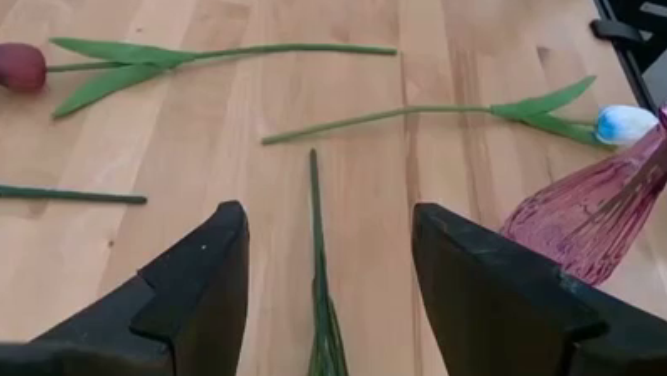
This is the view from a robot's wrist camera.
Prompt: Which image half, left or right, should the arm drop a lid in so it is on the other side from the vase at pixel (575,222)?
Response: left

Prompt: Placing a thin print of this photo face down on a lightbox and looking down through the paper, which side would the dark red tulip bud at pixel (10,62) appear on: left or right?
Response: right

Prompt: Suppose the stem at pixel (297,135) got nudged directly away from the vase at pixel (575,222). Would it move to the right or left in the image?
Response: left

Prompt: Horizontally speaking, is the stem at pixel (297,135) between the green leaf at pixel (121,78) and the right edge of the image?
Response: yes

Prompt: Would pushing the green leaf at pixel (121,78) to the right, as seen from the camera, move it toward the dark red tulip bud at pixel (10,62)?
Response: no

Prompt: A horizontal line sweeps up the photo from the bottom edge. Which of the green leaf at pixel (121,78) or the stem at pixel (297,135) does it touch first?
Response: the stem

